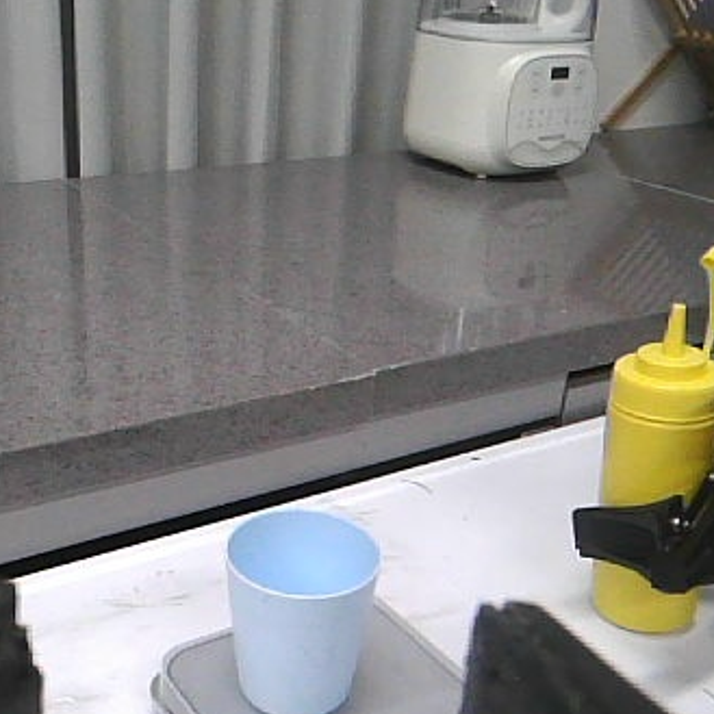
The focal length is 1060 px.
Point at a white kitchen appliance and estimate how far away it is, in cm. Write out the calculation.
Position in the image: (502, 77)
Edge pixels: (412, 58), (592, 63)
Span in pixels = √((592 - 412)² + (63 - 58)²) = 180 px
True span ≈ 22.2 cm
Distance from the camera = focal length · true span / span in pixels = 1060 · 22.2 / 180 = 130.7 cm
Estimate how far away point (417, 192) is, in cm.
129.0
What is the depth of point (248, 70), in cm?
135.1
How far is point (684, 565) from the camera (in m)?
0.583
